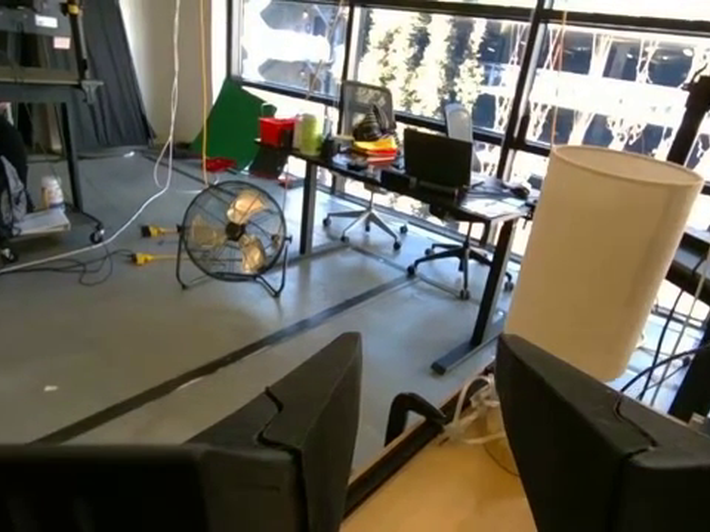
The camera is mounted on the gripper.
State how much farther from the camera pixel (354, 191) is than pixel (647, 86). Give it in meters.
1.48 meters.

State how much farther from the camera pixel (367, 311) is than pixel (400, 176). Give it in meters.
0.48 meters.

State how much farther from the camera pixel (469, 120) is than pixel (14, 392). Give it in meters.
1.04 meters.

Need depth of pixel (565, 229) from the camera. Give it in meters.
0.49 meters.

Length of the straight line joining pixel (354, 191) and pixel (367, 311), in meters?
1.87 meters.

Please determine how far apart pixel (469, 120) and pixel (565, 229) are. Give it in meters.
2.58 meters.

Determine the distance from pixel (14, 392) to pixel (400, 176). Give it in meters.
1.77 meters.

